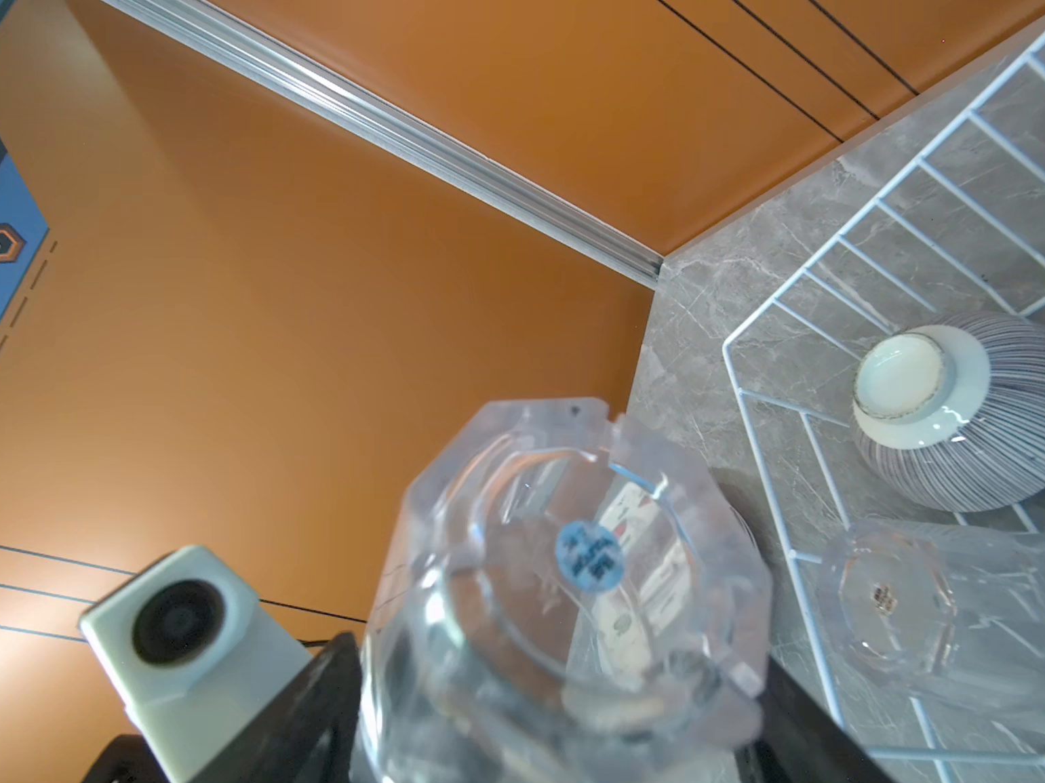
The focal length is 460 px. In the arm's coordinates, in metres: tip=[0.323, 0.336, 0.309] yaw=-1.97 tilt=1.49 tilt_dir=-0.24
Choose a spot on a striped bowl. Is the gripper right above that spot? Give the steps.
Striped bowl: pixel (982, 415)
Spot straight below the gripper: right of the image
Gap right in the image ≈ 0.057 m (measured parallel to the ground, though from here the point appears left of the landing spot)
Gap up in the image ≈ 0.136 m
Image right, in the arm's axes = (cos(yaw), sin(yaw)) = (cos(-1.97), sin(-1.97)) = (-0.389, -0.921)
Image up, in the arm's axes = (-sin(yaw), cos(yaw)) = (0.921, -0.389)
Move = gap right * image right + gap up * image up = 0.057 * (-0.389, -0.921) + 0.136 * (0.921, -0.389) = (0.103, -0.105) m
Target = tip + move = (0.323, 0.336) + (0.103, -0.105) = (0.426, 0.231) m
Distance to move = sqrt(0.103^2 + (-0.105)^2) = 0.147 m
Lined up (within 0.02 m)? 0.147 >= 0.02, so no
